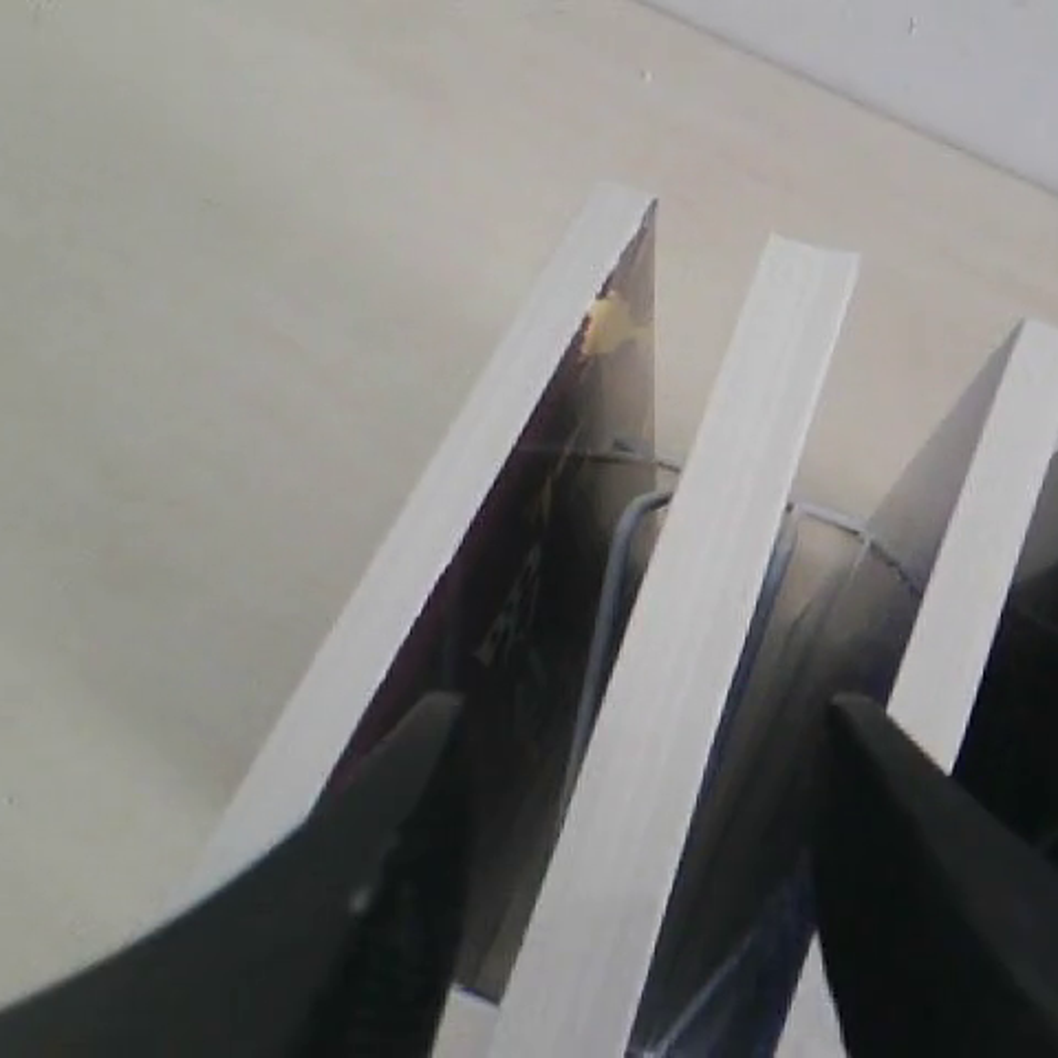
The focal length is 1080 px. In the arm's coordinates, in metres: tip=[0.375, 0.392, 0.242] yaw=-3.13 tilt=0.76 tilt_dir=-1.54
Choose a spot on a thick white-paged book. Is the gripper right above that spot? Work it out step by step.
Thick white-paged book: pixel (706, 574)
Spot straight below the gripper: (653, 812)
Offset right in the picture ≈ 0.008 m
Offset up in the picture ≈ 0.037 m
Picture right, in the arm's axes = (cos(yaw), sin(yaw)) = (cos(-3.13), sin(-3.13)) = (-1.000, -0.012)
Picture up, in the arm's axes = (-sin(yaw), cos(yaw)) = (0.012, -1.000)
Move = offset right × picture right + offset up × picture up = 0.008 × (-1.000, -0.012) + 0.037 × (0.012, -1.000) = (-0.008, -0.037) m
New position = tip + move = (0.375, 0.392) + (-0.008, -0.037) = (0.367, 0.355) m
Length of the move = √((-0.008)² + (-0.037)²) = 0.038 m
Lined up (within 0.02 m)? 0.038 ≥ 0.02, so no
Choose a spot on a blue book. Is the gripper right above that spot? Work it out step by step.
Blue book: pixel (986, 530)
Spot straight below the gripper: (653, 812)
Offset right in the picture ≈ 0.053 m
Offset up in the picture ≈ 0.044 m
Picture right, in the arm's axes = (cos(yaw), sin(yaw)) = (cos(-3.13), sin(-3.13)) = (-1.000, -0.012)
Picture up, in the arm's axes = (-sin(yaw), cos(yaw)) = (0.012, -1.000)
Move = offset right × picture right + offset up × picture up = 0.053 × (-1.000, -0.012) + 0.044 × (0.012, -1.000) = (-0.052, -0.045) m
New position = tip + move = (0.375, 0.392) + (-0.052, -0.045) = (0.323, 0.347) m
Length of the move = √((-0.052)² + (-0.045)²) = 0.069 m
Lined up (within 0.02 m)? 0.069 ≥ 0.02, so no
